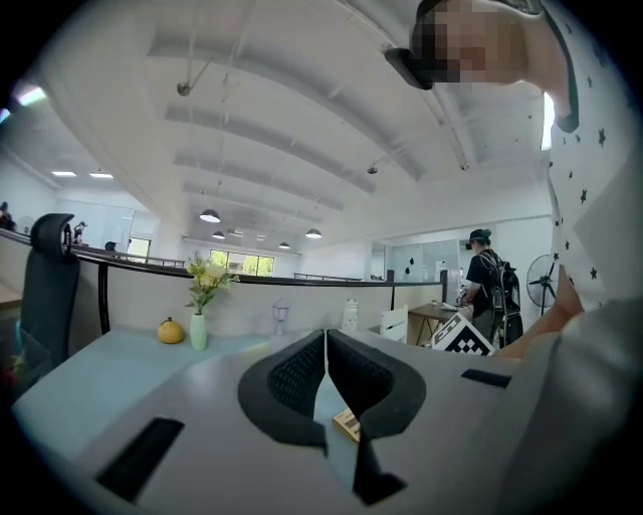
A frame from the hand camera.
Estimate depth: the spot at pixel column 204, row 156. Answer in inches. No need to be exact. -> About 108 in.
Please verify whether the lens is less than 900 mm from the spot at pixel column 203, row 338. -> yes
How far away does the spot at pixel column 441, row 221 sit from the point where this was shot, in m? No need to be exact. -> That's 2.83 m.
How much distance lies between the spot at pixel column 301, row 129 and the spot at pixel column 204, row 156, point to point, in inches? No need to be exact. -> approx 98 in
